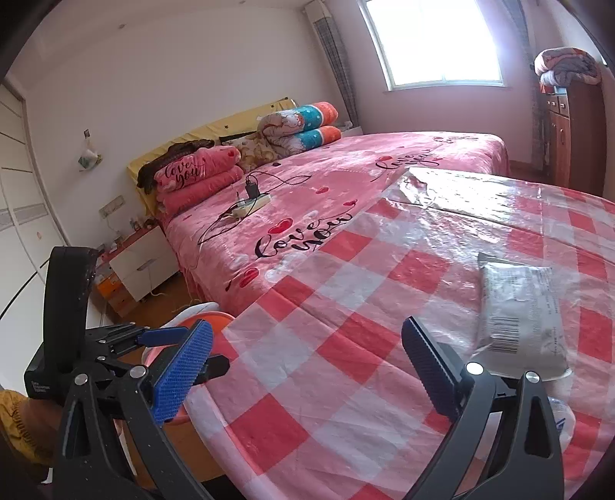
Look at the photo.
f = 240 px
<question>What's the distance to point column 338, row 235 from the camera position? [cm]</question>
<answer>34.1cm</answer>
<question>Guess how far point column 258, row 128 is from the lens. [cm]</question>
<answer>194.2cm</answer>
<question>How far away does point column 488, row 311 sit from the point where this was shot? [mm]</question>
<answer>147mm</answer>
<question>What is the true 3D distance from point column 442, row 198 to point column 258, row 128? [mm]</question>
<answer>2050mm</answer>
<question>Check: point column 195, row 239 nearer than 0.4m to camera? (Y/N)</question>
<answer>N</answer>
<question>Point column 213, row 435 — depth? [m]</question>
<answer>0.147m</answer>
